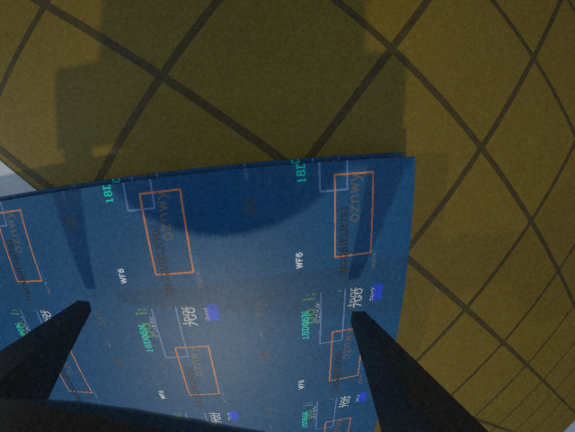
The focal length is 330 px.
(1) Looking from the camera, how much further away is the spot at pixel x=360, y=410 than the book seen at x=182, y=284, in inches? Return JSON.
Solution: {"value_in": 1.3}
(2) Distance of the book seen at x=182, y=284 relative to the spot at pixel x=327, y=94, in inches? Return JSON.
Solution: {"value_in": 2.8}
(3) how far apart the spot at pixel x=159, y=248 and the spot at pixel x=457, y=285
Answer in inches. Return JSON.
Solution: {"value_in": 4.6}
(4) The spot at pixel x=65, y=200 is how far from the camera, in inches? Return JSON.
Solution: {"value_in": 3.2}
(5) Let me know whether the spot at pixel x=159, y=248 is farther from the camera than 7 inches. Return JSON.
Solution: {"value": false}
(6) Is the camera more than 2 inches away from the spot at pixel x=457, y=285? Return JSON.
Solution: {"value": true}
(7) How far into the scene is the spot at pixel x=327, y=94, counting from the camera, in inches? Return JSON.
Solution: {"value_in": 3.7}
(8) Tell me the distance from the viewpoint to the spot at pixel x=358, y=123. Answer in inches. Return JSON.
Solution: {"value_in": 3.8}
